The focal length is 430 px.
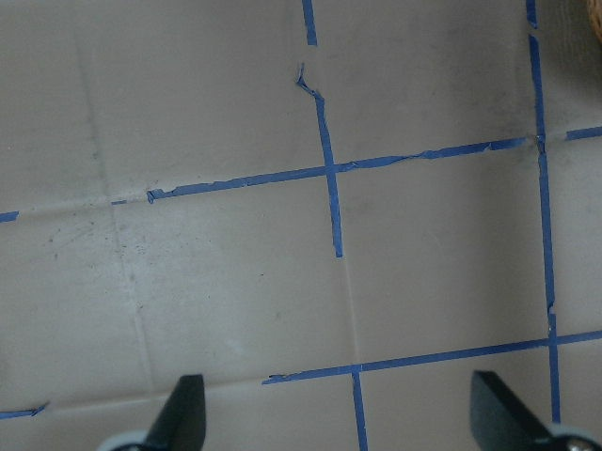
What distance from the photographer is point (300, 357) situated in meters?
0.518

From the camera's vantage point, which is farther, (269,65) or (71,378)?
(71,378)

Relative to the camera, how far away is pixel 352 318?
1.678 feet

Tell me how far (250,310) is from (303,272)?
7.7 centimetres

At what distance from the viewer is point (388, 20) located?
46.5cm

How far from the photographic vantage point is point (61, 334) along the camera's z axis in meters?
0.513

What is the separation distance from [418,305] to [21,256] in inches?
18.26

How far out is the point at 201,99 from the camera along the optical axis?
47.5 cm

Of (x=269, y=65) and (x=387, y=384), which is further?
(x=387, y=384)

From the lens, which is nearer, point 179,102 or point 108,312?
point 179,102

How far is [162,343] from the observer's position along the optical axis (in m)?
0.515

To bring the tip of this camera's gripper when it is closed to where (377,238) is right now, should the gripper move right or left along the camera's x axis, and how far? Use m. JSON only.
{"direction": "right", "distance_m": 0.070}

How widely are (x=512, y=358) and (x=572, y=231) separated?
0.541 feet

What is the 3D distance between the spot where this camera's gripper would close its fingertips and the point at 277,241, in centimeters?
34.3

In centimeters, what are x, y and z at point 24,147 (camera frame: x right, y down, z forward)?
(-31.4, -8.3, 48.2)

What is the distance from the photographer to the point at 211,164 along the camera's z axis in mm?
485

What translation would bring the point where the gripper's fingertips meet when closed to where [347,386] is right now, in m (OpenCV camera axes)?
(0.038, 0.138, 0.364)

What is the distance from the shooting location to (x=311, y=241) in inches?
19.61

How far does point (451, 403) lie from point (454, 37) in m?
0.425

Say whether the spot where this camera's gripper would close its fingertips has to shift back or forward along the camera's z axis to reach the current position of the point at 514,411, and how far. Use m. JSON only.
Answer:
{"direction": "back", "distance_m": 0.042}

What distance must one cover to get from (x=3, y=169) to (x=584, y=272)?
26.57 inches

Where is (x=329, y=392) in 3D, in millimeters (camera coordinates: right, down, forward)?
(28, 205, 524)

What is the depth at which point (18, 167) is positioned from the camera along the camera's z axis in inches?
19.11

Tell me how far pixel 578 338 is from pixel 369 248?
275 mm

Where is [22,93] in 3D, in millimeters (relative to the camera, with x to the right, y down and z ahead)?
(-312, -142, 474)
